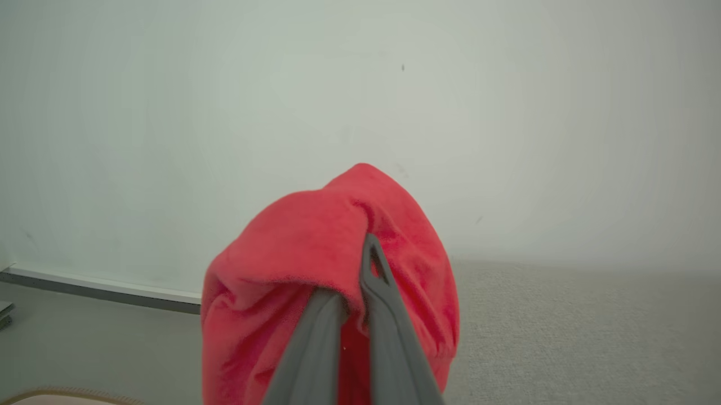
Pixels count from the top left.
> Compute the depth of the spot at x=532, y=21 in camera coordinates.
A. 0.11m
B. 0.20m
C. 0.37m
C.
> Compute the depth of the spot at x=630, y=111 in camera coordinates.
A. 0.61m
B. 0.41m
B.
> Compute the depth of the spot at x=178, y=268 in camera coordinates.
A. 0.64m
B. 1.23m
A.
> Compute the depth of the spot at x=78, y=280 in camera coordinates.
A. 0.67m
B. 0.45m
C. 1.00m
A.
